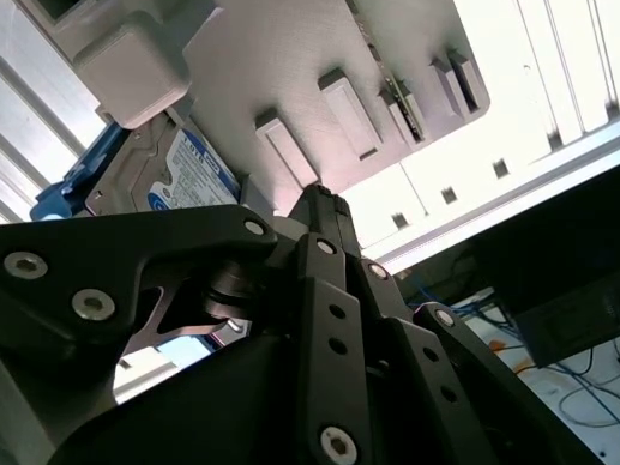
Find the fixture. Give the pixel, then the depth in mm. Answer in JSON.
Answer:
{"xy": [300, 44], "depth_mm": 281}

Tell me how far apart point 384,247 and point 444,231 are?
0.156 ft

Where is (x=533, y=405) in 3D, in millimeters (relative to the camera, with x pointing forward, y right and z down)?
(97, 45, 35)

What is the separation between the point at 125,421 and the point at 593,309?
119.5 cm

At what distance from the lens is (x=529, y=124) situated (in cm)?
32.8

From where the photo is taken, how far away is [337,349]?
8.5 centimetres

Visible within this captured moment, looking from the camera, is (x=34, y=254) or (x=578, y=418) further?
(x=578, y=418)

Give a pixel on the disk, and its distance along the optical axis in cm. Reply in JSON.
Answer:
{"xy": [186, 176], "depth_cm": 24.8}

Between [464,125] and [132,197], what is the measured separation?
8.75 inches

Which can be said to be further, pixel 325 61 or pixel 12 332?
pixel 325 61

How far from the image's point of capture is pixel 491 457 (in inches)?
2.90

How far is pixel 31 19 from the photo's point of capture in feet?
0.880

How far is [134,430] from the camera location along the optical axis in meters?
0.060

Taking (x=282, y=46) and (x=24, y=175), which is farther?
(x=24, y=175)

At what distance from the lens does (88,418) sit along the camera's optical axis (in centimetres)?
6.9

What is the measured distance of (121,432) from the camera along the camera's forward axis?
59 mm

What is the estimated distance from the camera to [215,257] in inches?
4.08

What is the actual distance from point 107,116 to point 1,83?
0.093m

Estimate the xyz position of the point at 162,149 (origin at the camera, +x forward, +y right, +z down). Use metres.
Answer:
(0.238, -0.075, -0.042)
